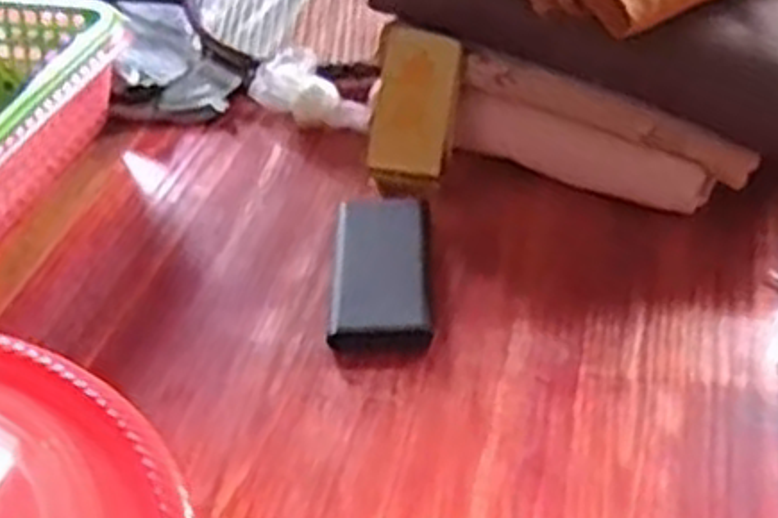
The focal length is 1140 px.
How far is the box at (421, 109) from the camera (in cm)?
81.6
